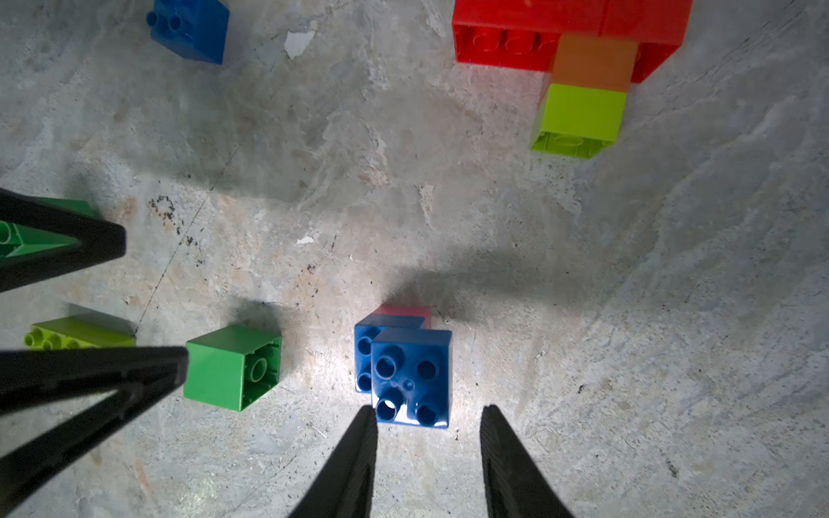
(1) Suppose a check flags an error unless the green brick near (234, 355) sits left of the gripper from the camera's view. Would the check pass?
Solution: Yes.
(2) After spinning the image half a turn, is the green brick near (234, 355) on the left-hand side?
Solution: No.
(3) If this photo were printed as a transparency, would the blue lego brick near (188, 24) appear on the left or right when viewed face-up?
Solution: Left.
